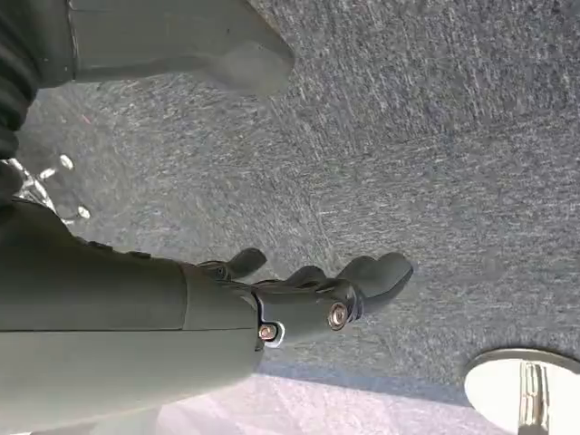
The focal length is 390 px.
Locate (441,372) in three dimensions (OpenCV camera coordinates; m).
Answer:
(0.399, 0.406, 1.010)

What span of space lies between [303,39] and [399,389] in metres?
0.985

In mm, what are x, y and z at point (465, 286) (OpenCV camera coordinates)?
(370, 146, 811)

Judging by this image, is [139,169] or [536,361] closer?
[536,361]

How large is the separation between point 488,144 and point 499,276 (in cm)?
29.0

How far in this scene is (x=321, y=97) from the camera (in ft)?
2.306

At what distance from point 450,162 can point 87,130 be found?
91.0 cm

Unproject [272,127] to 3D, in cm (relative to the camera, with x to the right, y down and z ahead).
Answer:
(-3.5, -18.0, 78.7)

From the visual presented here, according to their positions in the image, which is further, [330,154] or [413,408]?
[413,408]

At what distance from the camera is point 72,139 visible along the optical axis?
43.34 inches

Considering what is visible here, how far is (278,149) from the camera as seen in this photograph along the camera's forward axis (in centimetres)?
81.6

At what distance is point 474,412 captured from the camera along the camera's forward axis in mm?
1056

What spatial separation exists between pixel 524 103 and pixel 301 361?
1008 mm

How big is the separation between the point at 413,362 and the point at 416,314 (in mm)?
201

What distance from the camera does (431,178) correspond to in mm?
701

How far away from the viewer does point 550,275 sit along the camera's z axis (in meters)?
0.710

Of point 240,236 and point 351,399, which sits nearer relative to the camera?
point 240,236

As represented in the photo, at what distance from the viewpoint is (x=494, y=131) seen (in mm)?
605

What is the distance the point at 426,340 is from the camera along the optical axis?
0.961 meters

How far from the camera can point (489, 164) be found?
2.096ft

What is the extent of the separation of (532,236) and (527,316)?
0.693 feet

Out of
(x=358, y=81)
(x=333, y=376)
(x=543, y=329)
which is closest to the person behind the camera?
(x=358, y=81)

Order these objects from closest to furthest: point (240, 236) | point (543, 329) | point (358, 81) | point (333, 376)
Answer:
point (358, 81) < point (543, 329) < point (240, 236) < point (333, 376)
